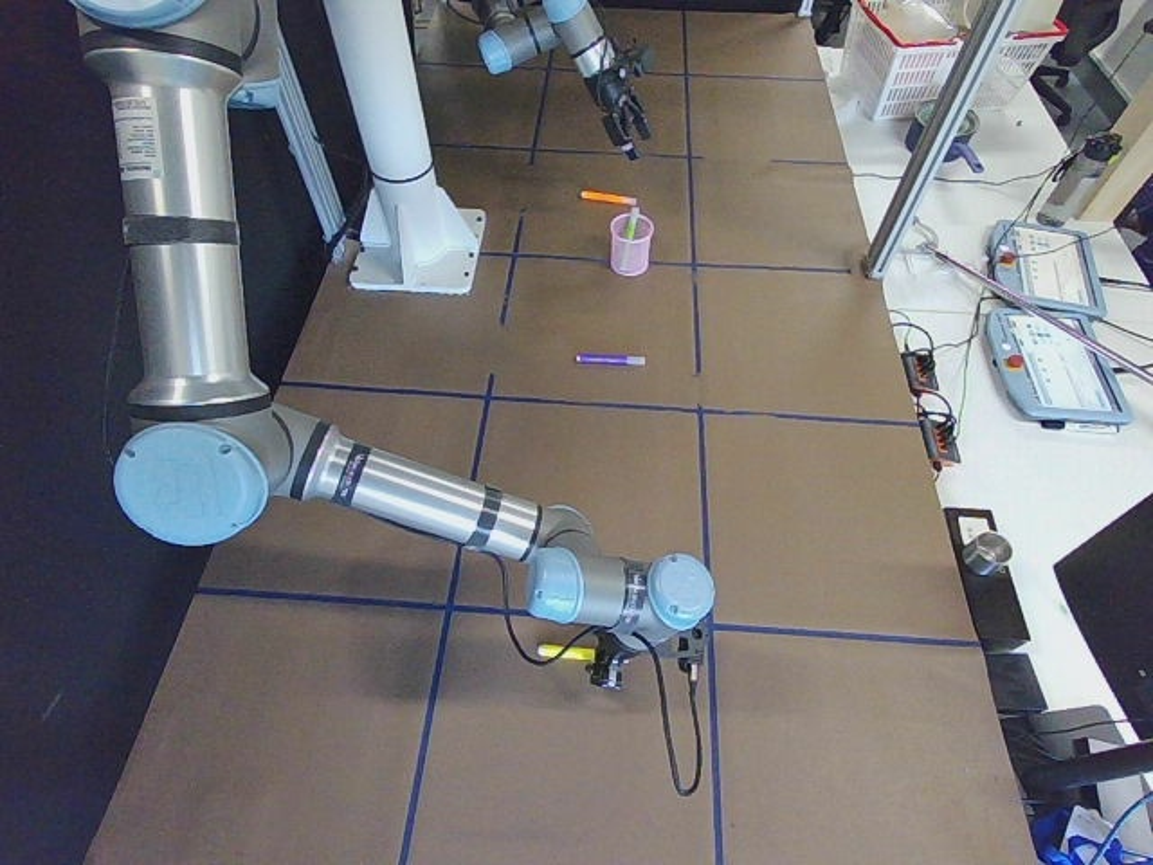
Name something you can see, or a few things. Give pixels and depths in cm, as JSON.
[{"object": "long metal rod", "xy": [953, 264], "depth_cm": 158.9}, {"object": "small steel cup", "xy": [984, 555], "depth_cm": 107.8}, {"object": "grey water bottle", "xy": [1065, 191], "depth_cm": 162.1}, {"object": "aluminium frame post", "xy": [982, 35], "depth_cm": 103.0}, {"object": "pink mesh pen holder", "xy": [629, 242], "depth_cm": 145.5}, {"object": "black box under cup", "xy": [995, 602], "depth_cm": 106.8}]
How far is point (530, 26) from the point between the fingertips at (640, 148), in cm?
30.7
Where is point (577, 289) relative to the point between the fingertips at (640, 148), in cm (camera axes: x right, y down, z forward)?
-12.8, 27.1, 7.3
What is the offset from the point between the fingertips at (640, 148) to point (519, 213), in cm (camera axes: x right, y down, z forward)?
-26.3, 6.5, 21.3
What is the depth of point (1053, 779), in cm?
94.1
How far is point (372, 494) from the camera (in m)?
0.760
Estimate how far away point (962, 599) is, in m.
1.039
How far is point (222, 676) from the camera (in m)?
0.969
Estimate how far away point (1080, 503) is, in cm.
124.6
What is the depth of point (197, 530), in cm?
58.3
